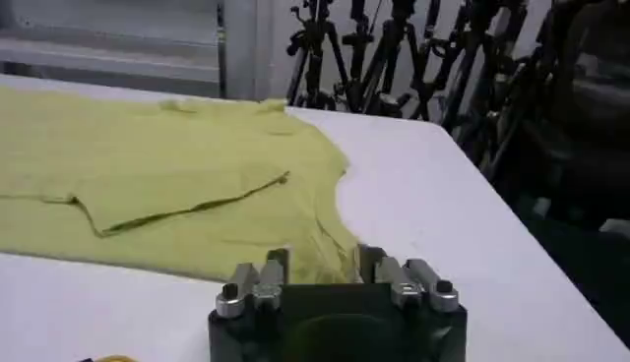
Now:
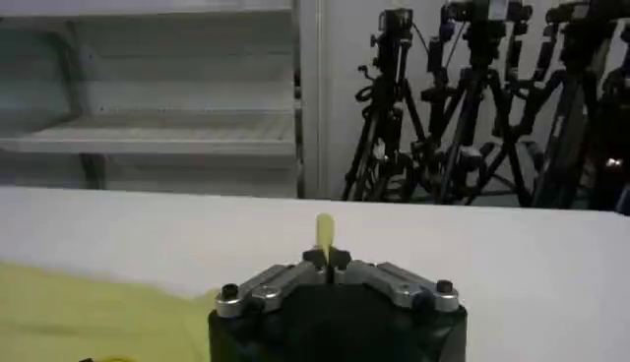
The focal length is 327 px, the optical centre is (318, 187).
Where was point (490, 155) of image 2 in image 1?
[407, 106]
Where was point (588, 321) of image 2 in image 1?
[355, 164]
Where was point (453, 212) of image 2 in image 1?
[313, 113]
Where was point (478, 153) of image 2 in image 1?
[395, 102]
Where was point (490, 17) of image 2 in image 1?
out of view
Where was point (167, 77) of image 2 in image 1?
out of view
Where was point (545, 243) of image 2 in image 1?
[366, 132]
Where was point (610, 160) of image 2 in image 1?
[490, 112]
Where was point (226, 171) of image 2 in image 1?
hidden
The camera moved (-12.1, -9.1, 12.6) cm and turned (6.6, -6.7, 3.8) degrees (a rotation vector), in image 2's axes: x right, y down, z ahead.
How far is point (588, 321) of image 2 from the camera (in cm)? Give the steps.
Match in image 1: (355, 164)
Lens distortion: small
Corrected for the turn = (355, 164) rotated by (-6.6, 6.7, -3.8) degrees = (394, 198)
Shift in x = 394 - 588 = -194 px
Pixels from centre = 394 - 318 = 76 px
Depth = (focal length * move right - pixels from centre * move ahead) / shift = (327 * (-12.1) - 76 * 12.6) / (-194) = (-3956.7 - 957.6) / (-194) = -4914.3 / (-194) = 25.3 cm
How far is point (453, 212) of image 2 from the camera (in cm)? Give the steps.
Match in image 1: (313, 113)
Lens distortion: small
Corrected for the turn = (313, 113) rotated by (-6.6, 6.7, -3.8) degrees = (347, 151)
Shift in x = 347 - 453 = -106 px
Pixels from centre = 347 - 318 = 29 px
Depth = (focal length * move right - pixels from centre * move ahead) / shift = (327 * (-12.1) - 29 * 12.6) / (-106) = (-3956.7 - 365.4) / (-106) = -4322.1 / (-106) = 40.8 cm
